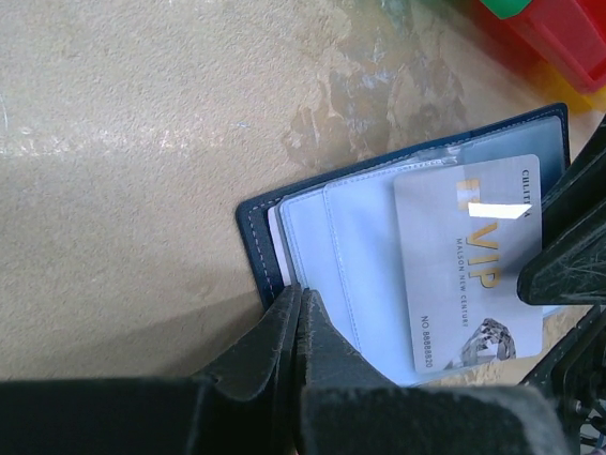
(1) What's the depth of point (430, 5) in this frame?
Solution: 20.0 cm.
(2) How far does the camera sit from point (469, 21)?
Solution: 22.3 cm.
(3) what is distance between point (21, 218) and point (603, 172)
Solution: 18.5 cm.
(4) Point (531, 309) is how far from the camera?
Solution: 16.3 cm.
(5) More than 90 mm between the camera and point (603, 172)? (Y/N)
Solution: Y.
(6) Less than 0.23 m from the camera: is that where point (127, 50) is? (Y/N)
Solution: Y.
